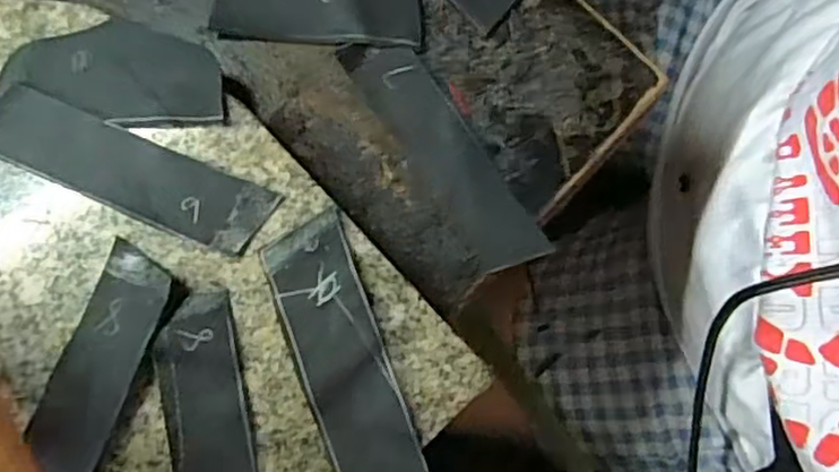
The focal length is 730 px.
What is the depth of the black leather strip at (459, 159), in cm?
30.9
